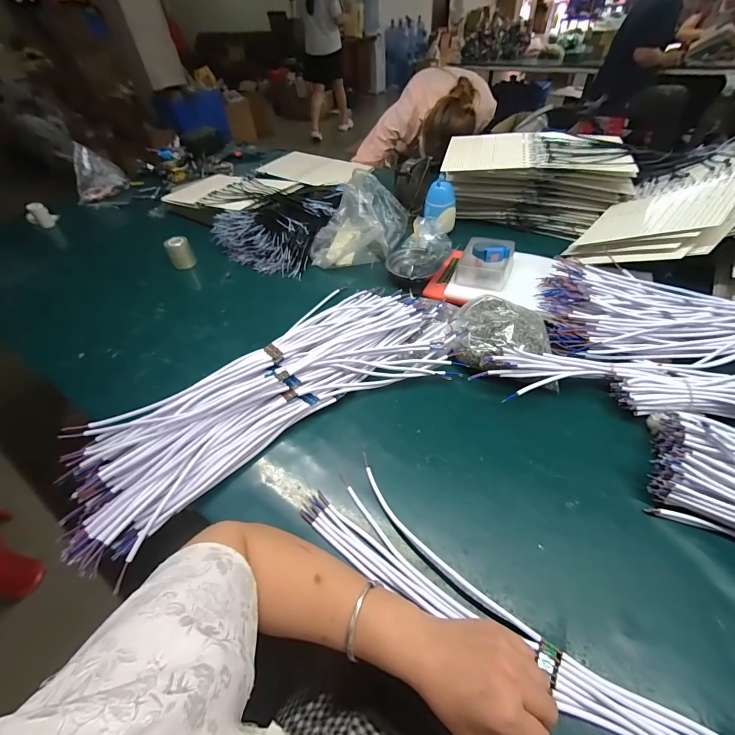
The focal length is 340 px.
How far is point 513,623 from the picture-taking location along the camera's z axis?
0.34 metres

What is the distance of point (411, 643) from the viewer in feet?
0.98

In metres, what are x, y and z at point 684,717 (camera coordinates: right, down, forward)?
(0.277, 0.306, 0.296)

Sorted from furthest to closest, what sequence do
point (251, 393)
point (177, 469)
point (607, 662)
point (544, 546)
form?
point (251, 393) → point (177, 469) → point (544, 546) → point (607, 662)

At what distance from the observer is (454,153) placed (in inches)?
36.24

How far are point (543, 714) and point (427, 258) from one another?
75.0 centimetres

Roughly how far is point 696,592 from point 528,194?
0.86 metres

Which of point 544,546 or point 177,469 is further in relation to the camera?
point 177,469

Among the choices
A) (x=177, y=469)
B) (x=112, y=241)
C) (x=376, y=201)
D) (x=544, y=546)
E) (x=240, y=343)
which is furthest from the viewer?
(x=112, y=241)

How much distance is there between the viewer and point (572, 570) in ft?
1.26

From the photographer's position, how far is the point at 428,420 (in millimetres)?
539

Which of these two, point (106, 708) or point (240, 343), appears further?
point (240, 343)

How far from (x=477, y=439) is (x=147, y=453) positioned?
467mm

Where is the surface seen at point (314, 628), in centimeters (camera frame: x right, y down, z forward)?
(-4.9, 24.2, 31.3)

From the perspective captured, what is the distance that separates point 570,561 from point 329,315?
1.809 feet

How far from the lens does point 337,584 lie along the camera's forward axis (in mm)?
330

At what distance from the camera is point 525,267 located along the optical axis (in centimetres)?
73.7

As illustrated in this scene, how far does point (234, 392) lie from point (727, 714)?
2.098 ft

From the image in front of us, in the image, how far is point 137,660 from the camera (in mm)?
185

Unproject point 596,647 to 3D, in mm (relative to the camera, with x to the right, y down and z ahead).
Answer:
(230, 281, 339)

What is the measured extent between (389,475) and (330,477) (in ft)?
0.27

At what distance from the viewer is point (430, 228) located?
35.04 inches

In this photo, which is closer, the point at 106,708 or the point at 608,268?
the point at 106,708
